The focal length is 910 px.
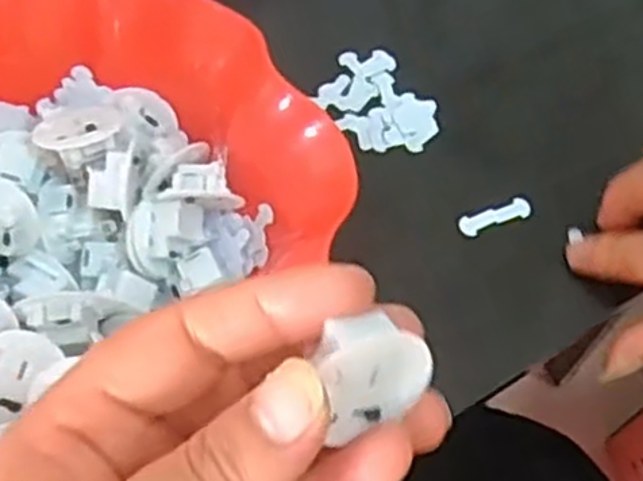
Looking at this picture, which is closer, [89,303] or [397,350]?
[397,350]

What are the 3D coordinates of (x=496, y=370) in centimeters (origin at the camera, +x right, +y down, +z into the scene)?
(6.6, 4.9, 34.1)

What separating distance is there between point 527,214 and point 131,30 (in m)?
0.178

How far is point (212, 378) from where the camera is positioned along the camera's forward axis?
0.733ft

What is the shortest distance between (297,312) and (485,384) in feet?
0.475

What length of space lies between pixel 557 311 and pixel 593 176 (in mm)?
67

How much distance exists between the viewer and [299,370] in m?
0.195

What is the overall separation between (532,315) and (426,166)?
81 millimetres

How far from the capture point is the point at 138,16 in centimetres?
35.9

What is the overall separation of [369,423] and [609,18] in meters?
0.285

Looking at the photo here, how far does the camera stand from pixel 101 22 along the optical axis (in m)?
0.362

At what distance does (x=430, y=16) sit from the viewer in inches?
16.47

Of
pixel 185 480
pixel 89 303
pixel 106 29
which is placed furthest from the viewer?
pixel 106 29

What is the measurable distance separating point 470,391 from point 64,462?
170mm

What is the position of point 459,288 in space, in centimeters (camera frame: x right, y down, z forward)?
(5.6, 1.9, 36.5)

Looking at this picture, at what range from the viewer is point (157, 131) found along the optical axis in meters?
0.366

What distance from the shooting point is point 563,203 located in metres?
0.381

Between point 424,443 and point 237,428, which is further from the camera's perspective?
point 424,443

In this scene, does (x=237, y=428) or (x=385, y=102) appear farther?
(x=385, y=102)

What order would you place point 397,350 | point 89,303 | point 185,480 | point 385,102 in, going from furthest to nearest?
point 385,102
point 89,303
point 397,350
point 185,480

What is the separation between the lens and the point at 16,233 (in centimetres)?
34.0

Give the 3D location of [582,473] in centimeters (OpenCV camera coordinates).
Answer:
(15.5, 13.8, 53.5)

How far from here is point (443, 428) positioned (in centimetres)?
22.1
